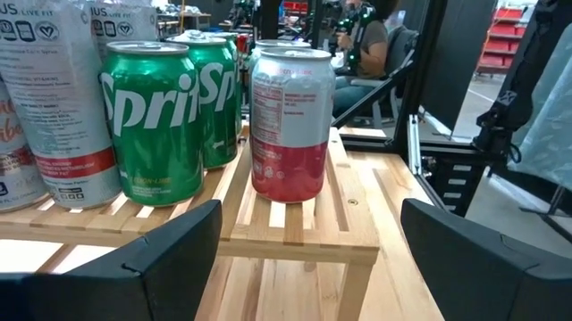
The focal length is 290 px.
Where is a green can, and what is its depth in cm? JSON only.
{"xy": [149, 76], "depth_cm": 18.8}
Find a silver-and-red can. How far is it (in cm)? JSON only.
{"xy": [22, 187], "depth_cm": 22.1}
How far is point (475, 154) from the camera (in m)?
0.81
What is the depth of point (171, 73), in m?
0.20
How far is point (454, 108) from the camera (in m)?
3.53
